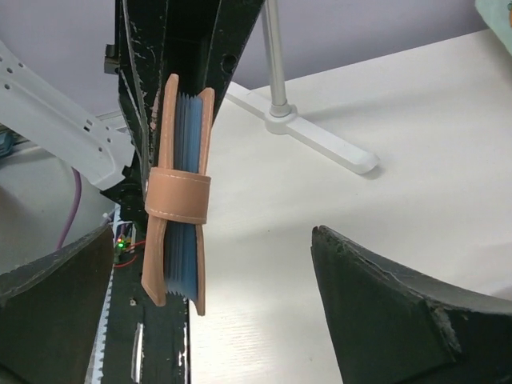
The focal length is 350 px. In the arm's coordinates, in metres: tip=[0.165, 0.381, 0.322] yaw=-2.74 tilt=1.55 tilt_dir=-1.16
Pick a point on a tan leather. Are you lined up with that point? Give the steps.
Tan leather: pixel (178, 194)
Where the gripper would land if it went straight down: (280, 371)
Gap right in the picture ≈ -0.011 m
Gap up in the picture ≈ 0.011 m
Picture right, in the arm's axes = (cos(yaw), sin(yaw)) = (cos(-2.74), sin(-2.74)) = (-0.920, -0.391)
Picture up, in the arm's axes = (-sin(yaw), cos(yaw)) = (0.391, -0.920)
Move = gap right × picture right + gap up × picture up = -0.011 × (-0.920, -0.391) + 0.011 × (0.391, -0.920) = (0.014, -0.006) m
Goal = tip + move = (0.165, 0.381) + (0.014, -0.006) = (0.179, 0.375) m
Length of the move = √(0.014² + (-0.006)²) = 0.015 m
Lined up (within 0.02 m)? 0.015 < 0.02, so yes
